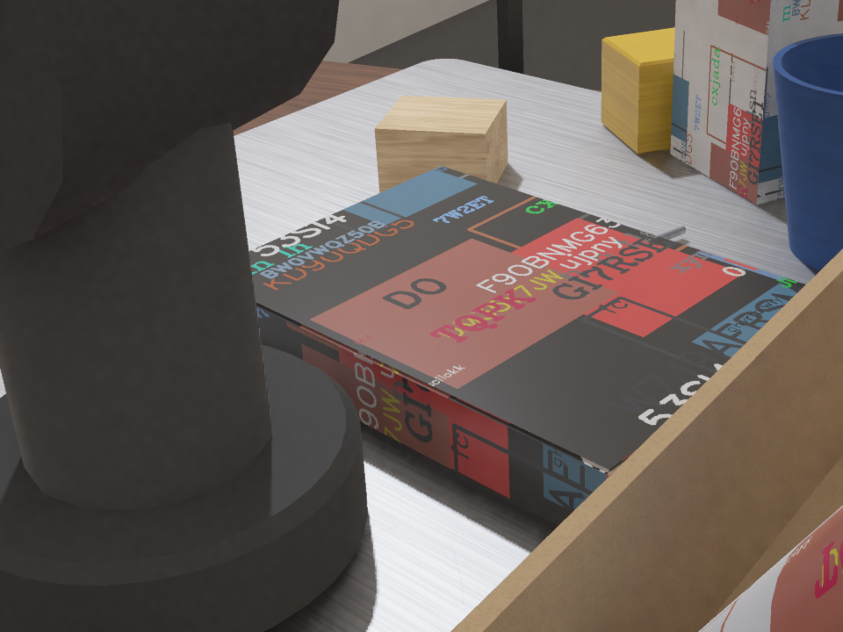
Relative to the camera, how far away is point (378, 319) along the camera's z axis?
0.454m

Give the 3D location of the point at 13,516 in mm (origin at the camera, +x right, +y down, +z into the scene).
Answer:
(-109, 53, 355)

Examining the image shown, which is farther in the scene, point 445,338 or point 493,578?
point 445,338

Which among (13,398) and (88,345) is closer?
(88,345)

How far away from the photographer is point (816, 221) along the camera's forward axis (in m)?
0.516

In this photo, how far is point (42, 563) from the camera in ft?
1.111

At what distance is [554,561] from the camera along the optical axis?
0.871 feet

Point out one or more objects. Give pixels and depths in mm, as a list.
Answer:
- block (442, 138): 596 mm

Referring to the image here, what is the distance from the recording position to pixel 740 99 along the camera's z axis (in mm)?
574

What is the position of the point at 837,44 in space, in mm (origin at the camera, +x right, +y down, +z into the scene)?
(168, -110, 538)

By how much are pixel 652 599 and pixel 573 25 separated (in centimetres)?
376.6

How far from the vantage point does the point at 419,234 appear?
51.1 centimetres

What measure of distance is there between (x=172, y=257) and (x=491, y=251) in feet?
0.623

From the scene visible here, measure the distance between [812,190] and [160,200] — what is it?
28.6 cm

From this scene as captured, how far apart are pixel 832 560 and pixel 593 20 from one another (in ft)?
12.819

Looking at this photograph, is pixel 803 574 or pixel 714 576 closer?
pixel 803 574

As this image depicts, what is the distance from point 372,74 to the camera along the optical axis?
2.544 ft

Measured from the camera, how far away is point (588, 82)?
3488 mm
